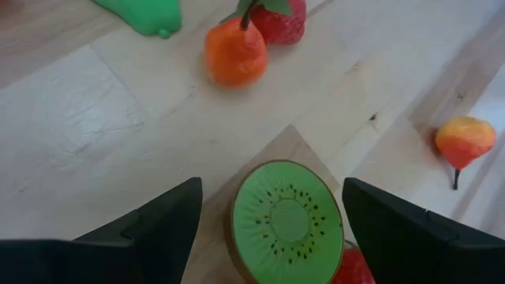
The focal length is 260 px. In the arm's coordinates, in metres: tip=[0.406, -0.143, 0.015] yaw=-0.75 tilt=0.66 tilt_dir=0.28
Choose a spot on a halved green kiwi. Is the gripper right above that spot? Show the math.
Halved green kiwi: pixel (286, 218)
Where the gripper would land: (277, 189)
Gap right in the picture ≈ -0.002 m
Gap up in the picture ≈ -0.011 m
Picture right, in the arm's axes = (cos(yaw), sin(yaw)) = (cos(-0.75), sin(-0.75)) = (0.732, -0.682)
Picture up, in the arm's axes = (-sin(yaw), cos(yaw)) = (0.682, 0.732)
Move = gap right × picture right + gap up × picture up = -0.002 × (0.732, -0.682) + (-0.011) × (0.682, 0.732) = (-0.009, -0.007) m
Goal = tip + move = (0.406, -0.143) + (-0.009, -0.007) = (0.397, -0.150) m
Length of the move = √((-0.009)² + (-0.007)²) = 0.011 m
Lined up (within 0.02 m)? 0.011 < 0.02, so yes
